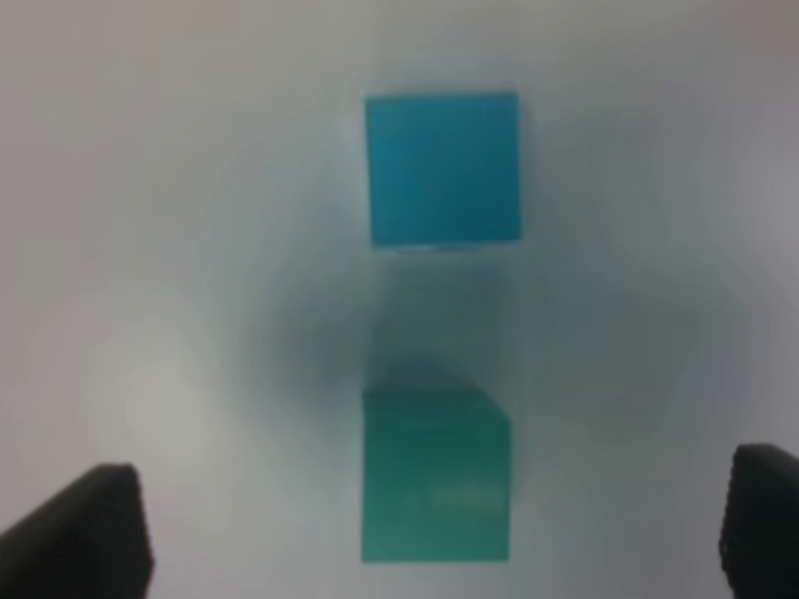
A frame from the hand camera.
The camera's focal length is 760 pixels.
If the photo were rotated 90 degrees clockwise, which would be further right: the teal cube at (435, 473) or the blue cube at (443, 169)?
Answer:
the blue cube
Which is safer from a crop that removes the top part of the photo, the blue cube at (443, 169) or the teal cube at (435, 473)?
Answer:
the teal cube
